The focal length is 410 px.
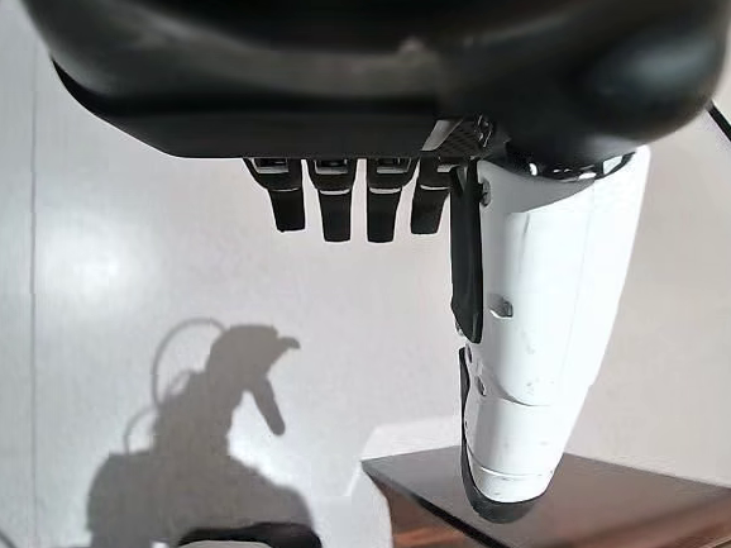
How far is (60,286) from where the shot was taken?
1.829ft

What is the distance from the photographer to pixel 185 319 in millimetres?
596

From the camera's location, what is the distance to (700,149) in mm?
1103

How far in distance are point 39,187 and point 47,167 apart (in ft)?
0.11

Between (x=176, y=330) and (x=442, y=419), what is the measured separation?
0.43 meters

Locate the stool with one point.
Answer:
(581, 514)

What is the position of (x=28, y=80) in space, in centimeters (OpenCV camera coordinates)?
(-50.8, -29.2, 60.5)

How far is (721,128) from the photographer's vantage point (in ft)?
3.71

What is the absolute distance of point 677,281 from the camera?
3.081 feet

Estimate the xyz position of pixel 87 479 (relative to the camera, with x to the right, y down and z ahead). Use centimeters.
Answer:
(-34.6, 25.5, 51.2)

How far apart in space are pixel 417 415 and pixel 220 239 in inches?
16.57

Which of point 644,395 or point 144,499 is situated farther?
point 644,395

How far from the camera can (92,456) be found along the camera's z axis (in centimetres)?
51.9

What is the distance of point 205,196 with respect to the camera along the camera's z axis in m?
0.65

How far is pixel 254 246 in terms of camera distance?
25.74 inches

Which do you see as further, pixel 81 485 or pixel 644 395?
pixel 644 395

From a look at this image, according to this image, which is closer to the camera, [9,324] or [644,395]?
[9,324]

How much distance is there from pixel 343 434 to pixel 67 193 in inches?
21.14
